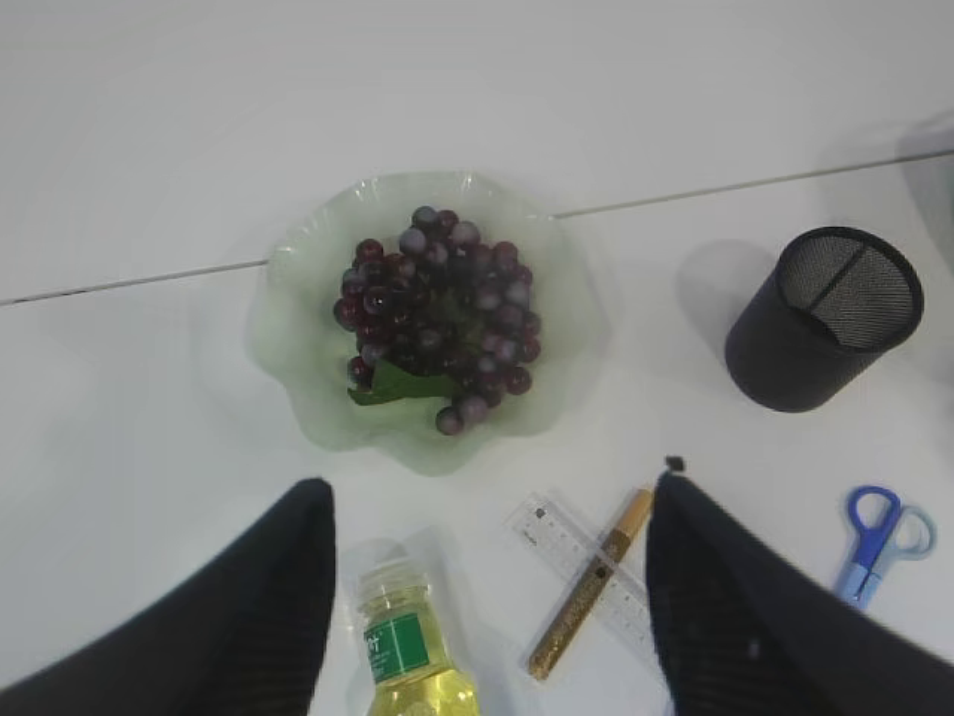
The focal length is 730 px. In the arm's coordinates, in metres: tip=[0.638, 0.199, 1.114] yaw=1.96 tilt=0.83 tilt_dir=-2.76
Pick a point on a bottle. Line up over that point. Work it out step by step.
Bottle: at (419, 682)
Going straight down, the gripper lands at: (473, 653)
Error right in the image: about -0.029 m
Error up in the image: about -0.017 m
Image right, in the arm's axes = (cos(yaw), sin(yaw)) = (cos(1.96), sin(1.96)) = (-0.379, 0.925)
Image up, in the arm's axes = (-sin(yaw), cos(yaw)) = (-0.925, -0.379)
Move = error right * image right + error up * image up = -0.029 * (-0.379, 0.925) + (-0.017) * (-0.925, -0.379) = (0.027, -0.020) m
Goal = tip + move = (0.638, 0.199) + (0.027, -0.020) = (0.665, 0.179) m
Length of the move = sqrt(0.027^2 + (-0.020)^2) = 0.034 m
Lined up before moving (within 0.02 m)? 0.034 >= 0.02, so no
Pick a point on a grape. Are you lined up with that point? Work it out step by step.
Grape: at (412, 242)
Going straight down, the gripper lands at: (473, 653)
Error right in the image: about -0.045 m
Error up in the image: about 0.239 m
Image right, in the arm's axes = (cos(yaw), sin(yaw)) = (cos(1.96), sin(1.96)) = (-0.379, 0.925)
Image up, in the arm's axes = (-sin(yaw), cos(yaw)) = (-0.925, -0.379)
Move = error right * image right + error up * image up = -0.045 * (-0.379, 0.925) + 0.239 * (-0.925, -0.379) = (-0.204, -0.132) m
Goal = tip + move = (0.638, 0.199) + (-0.204, -0.132) = (0.434, 0.067) m
Length of the move = sqrt((-0.204)^2 + (-0.132)^2) = 0.243 m
Lined up (within 0.02 m)? 0.243 >= 0.02, so no
